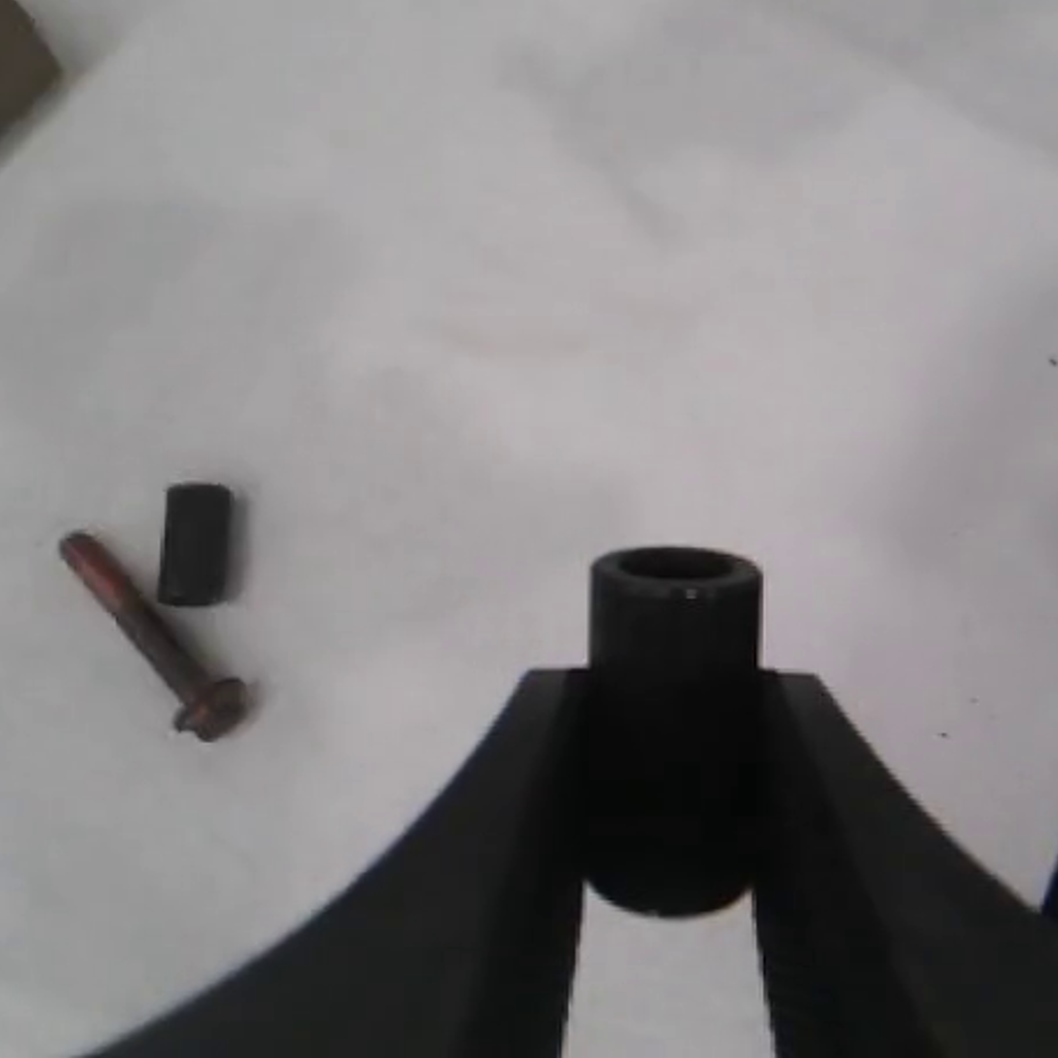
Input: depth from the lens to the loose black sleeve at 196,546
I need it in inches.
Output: 12.7 inches
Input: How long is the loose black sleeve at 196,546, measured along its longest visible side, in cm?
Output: 3.4 centimetres
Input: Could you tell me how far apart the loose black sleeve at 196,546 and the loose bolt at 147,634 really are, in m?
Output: 0.027 metres
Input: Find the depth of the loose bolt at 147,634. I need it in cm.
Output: 31.6 centimetres
